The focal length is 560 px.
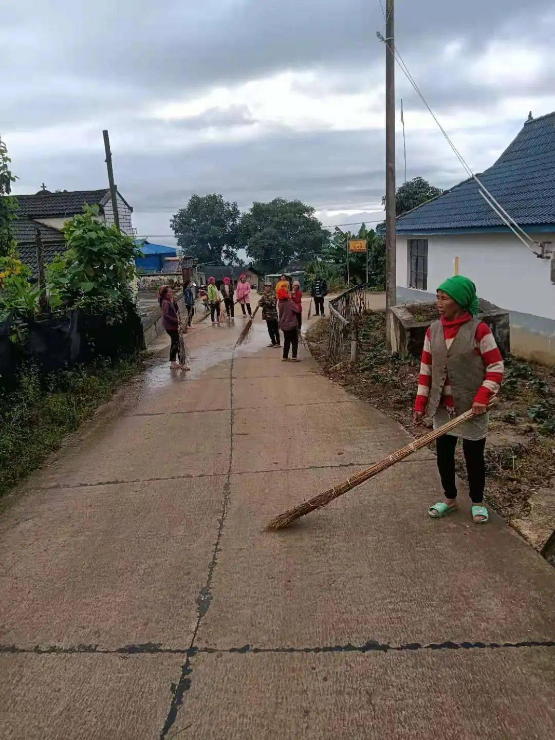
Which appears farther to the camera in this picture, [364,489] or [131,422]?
[131,422]

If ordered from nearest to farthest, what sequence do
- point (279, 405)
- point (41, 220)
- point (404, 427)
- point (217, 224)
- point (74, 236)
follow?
point (404, 427) < point (279, 405) < point (74, 236) < point (41, 220) < point (217, 224)

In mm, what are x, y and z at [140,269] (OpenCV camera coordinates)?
(-2640, -1929, 10836)

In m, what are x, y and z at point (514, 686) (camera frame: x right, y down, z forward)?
(0.99, 1.32, 2.35)

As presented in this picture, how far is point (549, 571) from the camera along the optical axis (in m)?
3.13

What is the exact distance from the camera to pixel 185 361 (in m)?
10.5

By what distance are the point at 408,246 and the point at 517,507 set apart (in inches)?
459

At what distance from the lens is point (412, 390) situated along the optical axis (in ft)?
24.0

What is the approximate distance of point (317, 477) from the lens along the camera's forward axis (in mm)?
4688

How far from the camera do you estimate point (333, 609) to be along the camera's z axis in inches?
116

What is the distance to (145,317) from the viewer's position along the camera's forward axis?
14258 mm

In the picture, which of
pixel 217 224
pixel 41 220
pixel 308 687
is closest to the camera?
pixel 308 687

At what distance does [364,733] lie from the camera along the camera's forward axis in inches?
86.2

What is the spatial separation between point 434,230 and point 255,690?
11126mm

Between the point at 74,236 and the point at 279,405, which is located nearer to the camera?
the point at 279,405

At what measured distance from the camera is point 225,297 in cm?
1722

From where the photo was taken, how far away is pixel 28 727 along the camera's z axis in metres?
2.32

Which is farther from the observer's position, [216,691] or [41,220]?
[41,220]

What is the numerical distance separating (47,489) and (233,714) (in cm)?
313

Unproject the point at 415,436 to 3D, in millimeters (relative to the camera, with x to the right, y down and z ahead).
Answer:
(1388, 669, 5676)

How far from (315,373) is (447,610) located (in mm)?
6617

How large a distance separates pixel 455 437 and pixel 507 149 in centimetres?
1117

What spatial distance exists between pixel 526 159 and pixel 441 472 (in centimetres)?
967
